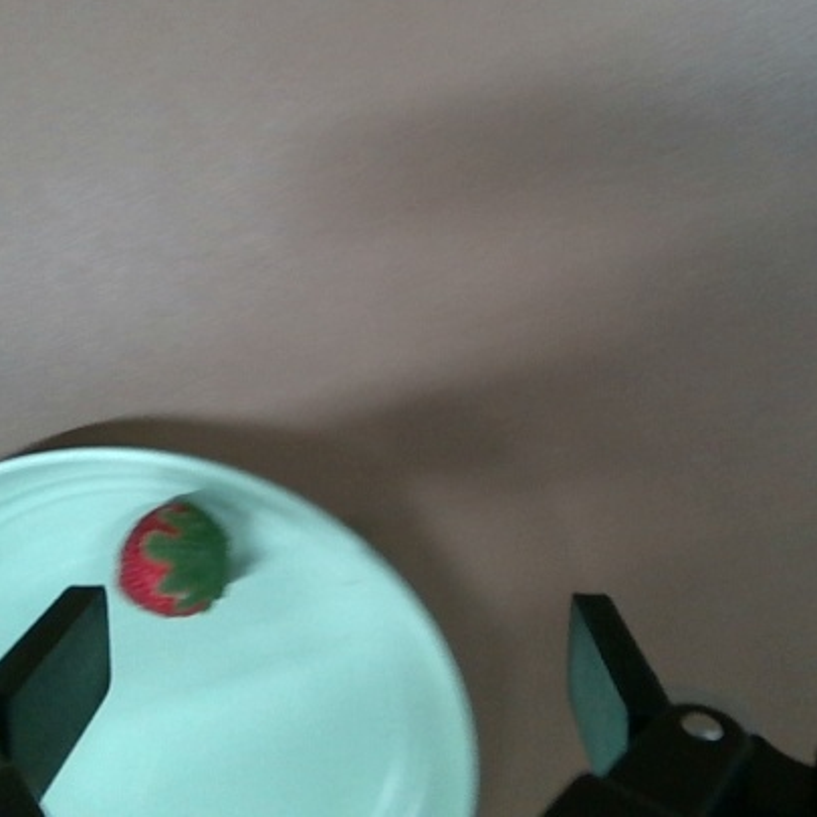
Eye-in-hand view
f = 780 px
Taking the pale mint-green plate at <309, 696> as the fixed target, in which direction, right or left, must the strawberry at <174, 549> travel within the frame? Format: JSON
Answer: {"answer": "right"}
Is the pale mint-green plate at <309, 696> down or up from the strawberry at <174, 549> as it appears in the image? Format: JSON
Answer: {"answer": "down"}
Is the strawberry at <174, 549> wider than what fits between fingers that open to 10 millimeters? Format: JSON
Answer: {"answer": true}
